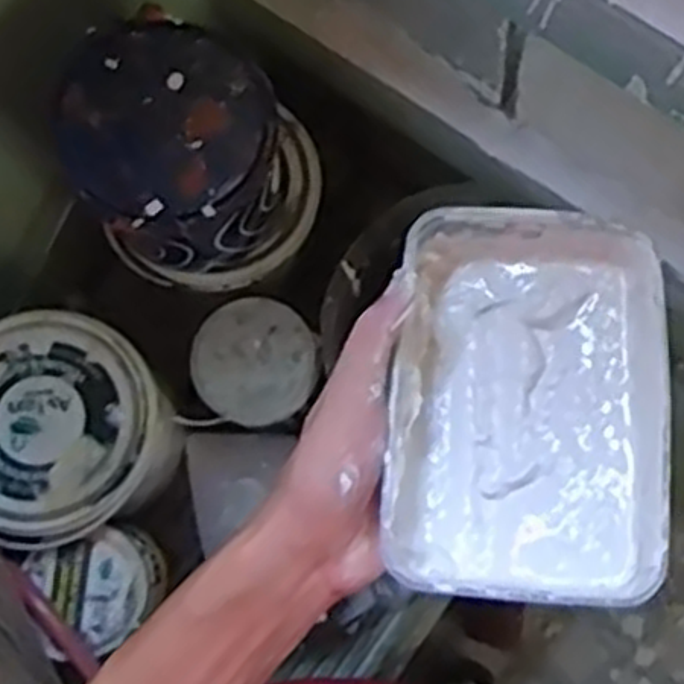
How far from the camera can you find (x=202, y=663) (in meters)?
0.43

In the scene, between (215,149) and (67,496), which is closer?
(215,149)

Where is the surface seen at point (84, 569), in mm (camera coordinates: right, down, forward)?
(-206, 182, 881)

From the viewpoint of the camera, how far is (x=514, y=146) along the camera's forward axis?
818mm

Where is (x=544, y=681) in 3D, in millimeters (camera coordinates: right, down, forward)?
(288, 476, 1469)

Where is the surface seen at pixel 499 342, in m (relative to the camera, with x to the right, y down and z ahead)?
(0.074, 0.000, 0.478)

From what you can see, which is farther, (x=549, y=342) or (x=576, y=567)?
(x=549, y=342)

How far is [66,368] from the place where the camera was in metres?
0.87

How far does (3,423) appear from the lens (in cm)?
86.0

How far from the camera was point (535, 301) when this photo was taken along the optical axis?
477 mm

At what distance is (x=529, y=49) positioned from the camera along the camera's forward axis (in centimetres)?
77.0

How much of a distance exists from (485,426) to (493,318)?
5.2 cm

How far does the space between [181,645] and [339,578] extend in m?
0.07

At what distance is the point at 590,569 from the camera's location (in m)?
0.42

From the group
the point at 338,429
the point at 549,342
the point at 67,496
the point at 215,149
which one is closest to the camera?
the point at 338,429

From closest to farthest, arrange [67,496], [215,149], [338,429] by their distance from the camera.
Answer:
1. [338,429]
2. [215,149]
3. [67,496]

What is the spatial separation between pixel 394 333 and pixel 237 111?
346 millimetres

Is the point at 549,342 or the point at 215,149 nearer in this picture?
the point at 549,342

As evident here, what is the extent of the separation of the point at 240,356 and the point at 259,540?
1.615 ft

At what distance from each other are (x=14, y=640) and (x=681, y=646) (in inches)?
37.83

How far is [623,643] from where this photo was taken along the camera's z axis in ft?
4.78

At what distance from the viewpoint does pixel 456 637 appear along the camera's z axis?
1464 millimetres

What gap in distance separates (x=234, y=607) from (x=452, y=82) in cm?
53.0
